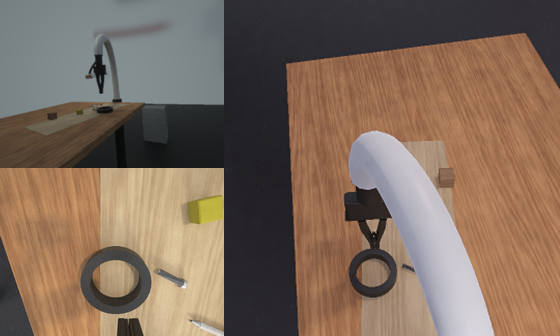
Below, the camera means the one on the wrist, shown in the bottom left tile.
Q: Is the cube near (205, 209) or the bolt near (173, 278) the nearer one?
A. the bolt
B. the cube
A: B
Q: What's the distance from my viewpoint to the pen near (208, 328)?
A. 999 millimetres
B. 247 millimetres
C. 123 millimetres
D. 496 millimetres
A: B
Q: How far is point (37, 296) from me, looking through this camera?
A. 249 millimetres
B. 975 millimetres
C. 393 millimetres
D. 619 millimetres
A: A
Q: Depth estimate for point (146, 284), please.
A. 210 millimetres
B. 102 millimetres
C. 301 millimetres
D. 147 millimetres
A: A
